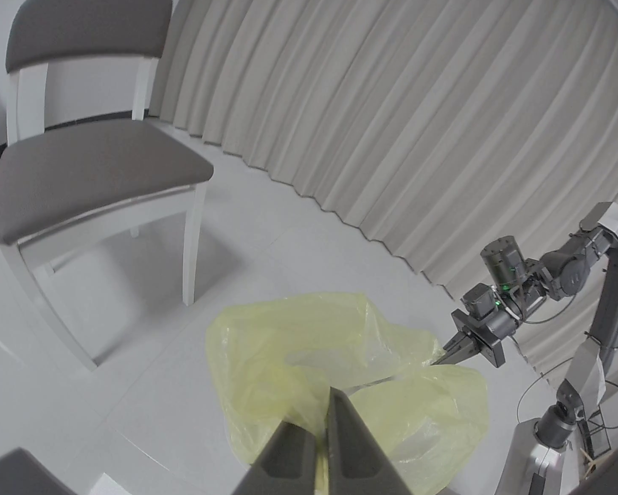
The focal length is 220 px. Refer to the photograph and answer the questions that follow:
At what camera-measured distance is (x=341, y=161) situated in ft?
4.423

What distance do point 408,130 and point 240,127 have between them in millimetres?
1122

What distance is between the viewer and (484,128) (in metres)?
0.942

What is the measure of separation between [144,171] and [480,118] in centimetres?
151.7

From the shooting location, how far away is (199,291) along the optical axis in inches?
26.31

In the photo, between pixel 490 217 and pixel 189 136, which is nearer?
pixel 490 217

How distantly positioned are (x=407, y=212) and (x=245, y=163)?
1188mm

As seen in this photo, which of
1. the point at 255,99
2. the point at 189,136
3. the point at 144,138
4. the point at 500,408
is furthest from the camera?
the point at 189,136

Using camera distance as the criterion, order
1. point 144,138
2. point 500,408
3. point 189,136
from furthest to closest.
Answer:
point 189,136, point 500,408, point 144,138

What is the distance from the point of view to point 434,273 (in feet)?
4.524

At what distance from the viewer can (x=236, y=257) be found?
2.807 ft

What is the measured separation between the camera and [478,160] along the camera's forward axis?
102.1cm

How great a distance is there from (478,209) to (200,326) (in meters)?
1.487

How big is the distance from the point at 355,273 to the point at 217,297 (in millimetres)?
698

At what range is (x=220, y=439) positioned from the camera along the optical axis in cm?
37.7

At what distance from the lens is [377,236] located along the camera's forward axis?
147.7 centimetres

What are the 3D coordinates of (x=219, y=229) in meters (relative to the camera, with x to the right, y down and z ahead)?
(-0.395, -0.084, 0.934)

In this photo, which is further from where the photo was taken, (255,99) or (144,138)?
(255,99)

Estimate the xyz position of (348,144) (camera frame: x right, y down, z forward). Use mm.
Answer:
(239, -644, 1307)

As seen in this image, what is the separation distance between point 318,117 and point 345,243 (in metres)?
0.828

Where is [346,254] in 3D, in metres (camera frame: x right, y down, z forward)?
(0.212, 0.037, 1.215)

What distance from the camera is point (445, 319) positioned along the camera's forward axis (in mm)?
1178

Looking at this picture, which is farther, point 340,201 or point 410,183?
point 340,201
